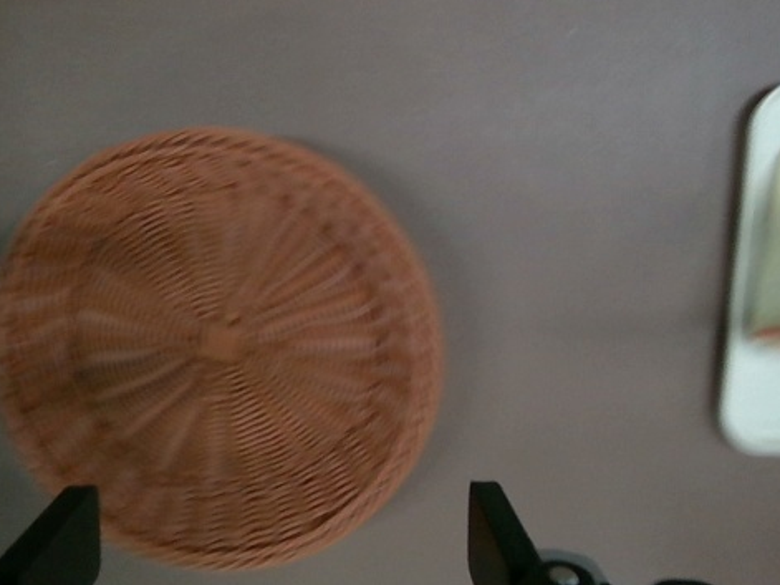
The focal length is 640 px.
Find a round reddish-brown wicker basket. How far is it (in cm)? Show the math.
Position in the image: (214, 333)
Edges: (38, 203), (394, 490)
Span in the image = √((394 - 38)² + (490 - 203)²) = 457 px
Physical span ≈ 29.0 cm
Distance from the camera = focal length × physical span / span in the image = 640 × 29.0 / 457 = 40.6 cm
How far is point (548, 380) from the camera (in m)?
0.47
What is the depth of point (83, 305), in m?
0.45
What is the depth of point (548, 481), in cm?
48.0
